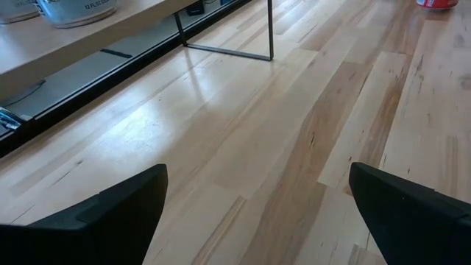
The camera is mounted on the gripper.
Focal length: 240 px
Q: How far do I need to slide sideways to line up with the white can at (69, 13)?
A: Roughly 5 inches left for the white can at (69, 13).
Q: Along the gripper's pointing direction, would the white can at (69, 13) lie beyond a 8.3 inches advance? (yes/no)
A: No
